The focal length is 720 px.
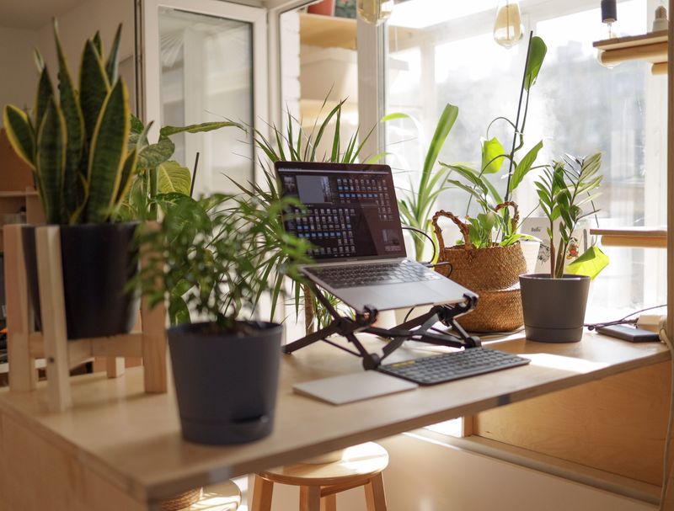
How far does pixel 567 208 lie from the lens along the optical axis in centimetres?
173

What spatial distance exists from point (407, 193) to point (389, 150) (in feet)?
0.71

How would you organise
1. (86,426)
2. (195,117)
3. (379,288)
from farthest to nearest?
(195,117) > (379,288) > (86,426)

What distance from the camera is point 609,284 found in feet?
7.55

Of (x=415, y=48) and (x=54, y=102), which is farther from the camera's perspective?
(x=415, y=48)

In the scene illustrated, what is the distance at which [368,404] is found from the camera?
3.79 feet

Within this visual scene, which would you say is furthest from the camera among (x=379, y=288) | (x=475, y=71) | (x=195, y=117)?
(x=195, y=117)

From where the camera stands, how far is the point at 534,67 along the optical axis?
6.71ft

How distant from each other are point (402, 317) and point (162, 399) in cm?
150

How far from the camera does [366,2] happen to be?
8.05 feet

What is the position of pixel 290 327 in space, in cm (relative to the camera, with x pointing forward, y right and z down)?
(353, -23, 35)

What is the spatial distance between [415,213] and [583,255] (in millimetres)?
956

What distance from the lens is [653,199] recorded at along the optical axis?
7.19 ft

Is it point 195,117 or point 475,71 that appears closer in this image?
point 475,71

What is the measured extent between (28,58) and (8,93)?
23 cm

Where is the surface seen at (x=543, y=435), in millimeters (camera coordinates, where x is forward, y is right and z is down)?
(2012, 575, 501)

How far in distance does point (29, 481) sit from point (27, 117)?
0.64 metres

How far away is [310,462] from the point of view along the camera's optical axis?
1.92 m

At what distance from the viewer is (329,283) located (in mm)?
1499

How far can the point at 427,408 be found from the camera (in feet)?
3.70

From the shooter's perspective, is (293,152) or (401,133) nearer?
(293,152)

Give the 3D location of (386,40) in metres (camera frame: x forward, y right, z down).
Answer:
(3.05, 0.21, -0.91)

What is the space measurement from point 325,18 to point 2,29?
185cm
